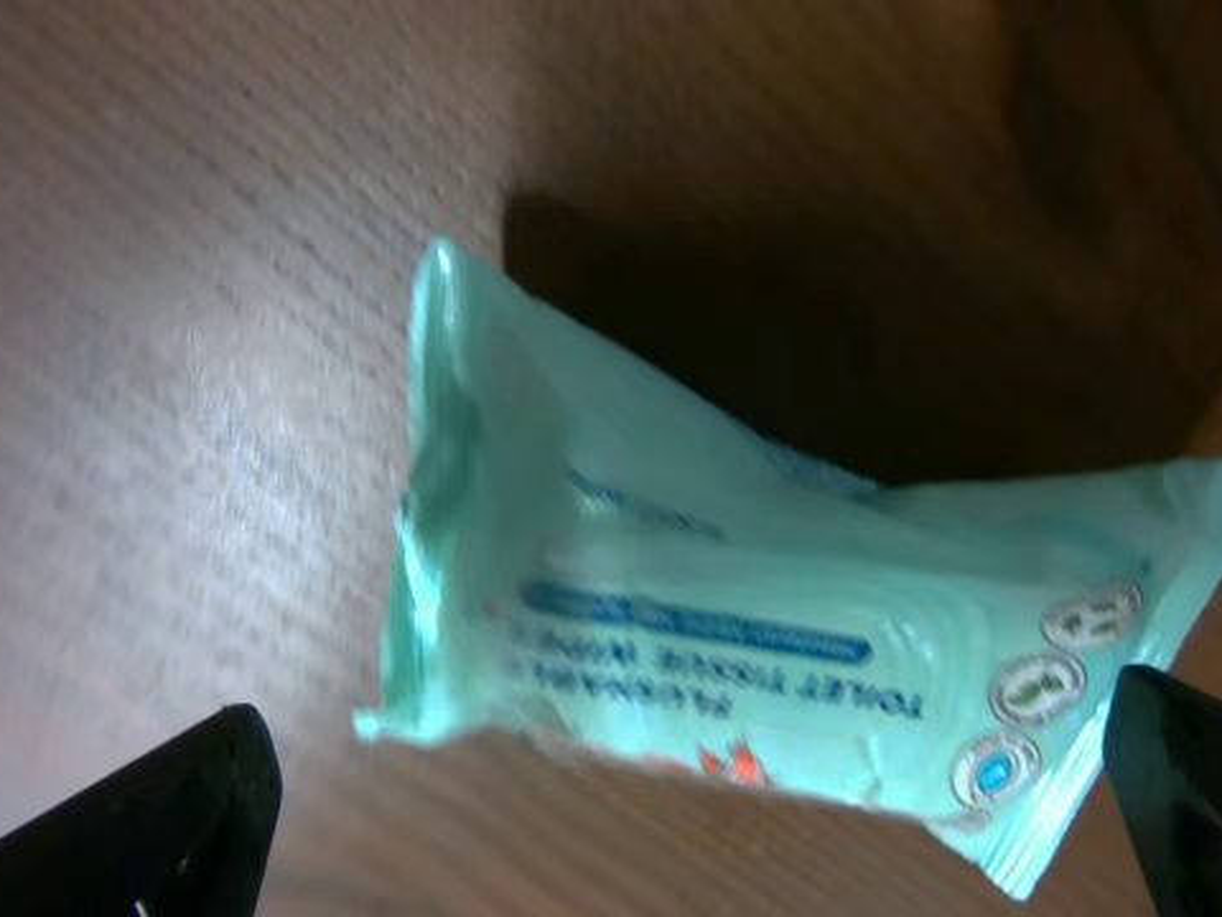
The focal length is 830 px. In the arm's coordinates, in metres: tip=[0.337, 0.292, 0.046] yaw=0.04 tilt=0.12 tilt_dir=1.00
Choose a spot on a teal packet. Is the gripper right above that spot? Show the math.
Teal packet: at (716, 612)
Where the gripper would land: (659, 694)
Gap right in the image ≈ 0.007 m
Gap up in the image ≈ 0.011 m
Image right, in the arm's axes = (cos(yaw), sin(yaw)) = (cos(0.04), sin(0.04)) = (0.999, 0.040)
Image up, in the arm's axes = (-sin(yaw), cos(yaw)) = (-0.040, 0.999)
Move = gap right · image right + gap up · image up = 0.007 · (0.999, 0.040) + 0.011 · (-0.040, 0.999) = (0.007, 0.011) m
Target = tip + move = (0.337, 0.292) + (0.007, 0.011) = (0.344, 0.303) m
Length of the move = √(0.007² + 0.011²) = 0.013 m
Lined up (within 0.02 m)? 0.013 < 0.02, so yes
